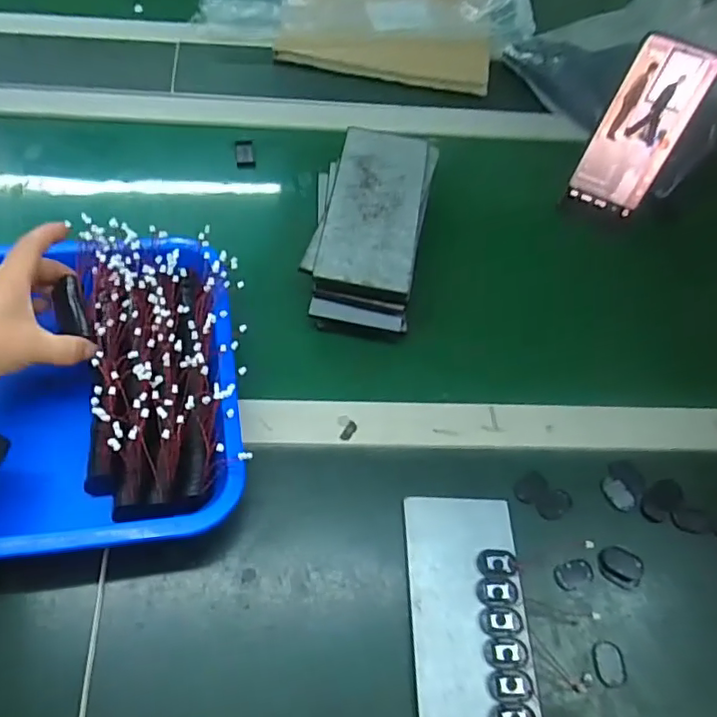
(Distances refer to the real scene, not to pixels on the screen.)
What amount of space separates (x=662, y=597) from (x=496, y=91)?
0.589 meters

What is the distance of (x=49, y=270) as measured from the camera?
43.3 cm

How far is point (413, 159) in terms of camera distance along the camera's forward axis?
1.923 feet

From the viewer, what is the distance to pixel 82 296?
0.439m

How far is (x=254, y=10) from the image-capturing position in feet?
2.322

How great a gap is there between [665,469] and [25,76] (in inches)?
31.06

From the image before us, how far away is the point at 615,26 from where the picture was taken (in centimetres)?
77.2

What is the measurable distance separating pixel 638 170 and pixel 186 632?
0.601 m

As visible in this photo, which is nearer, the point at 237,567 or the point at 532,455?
the point at 237,567

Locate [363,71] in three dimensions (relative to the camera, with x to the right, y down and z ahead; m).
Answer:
(0.001, -0.341, 0.734)

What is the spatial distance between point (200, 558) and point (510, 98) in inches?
25.22

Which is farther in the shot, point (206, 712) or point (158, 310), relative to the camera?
point (158, 310)

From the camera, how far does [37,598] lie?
1.111ft

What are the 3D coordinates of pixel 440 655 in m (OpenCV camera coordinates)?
(0.053, 0.197, 0.366)

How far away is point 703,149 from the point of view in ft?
2.354

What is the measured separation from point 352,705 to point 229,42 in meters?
0.721

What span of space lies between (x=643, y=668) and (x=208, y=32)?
0.777m

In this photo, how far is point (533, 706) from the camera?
0.358 meters

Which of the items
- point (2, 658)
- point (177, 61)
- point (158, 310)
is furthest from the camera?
point (177, 61)

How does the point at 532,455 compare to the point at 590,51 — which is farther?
the point at 590,51

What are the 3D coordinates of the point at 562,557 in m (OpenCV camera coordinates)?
(0.148, 0.148, 0.425)

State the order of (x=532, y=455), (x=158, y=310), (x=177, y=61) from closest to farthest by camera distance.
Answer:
1. (x=158, y=310)
2. (x=532, y=455)
3. (x=177, y=61)

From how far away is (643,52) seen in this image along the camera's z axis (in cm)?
60.5
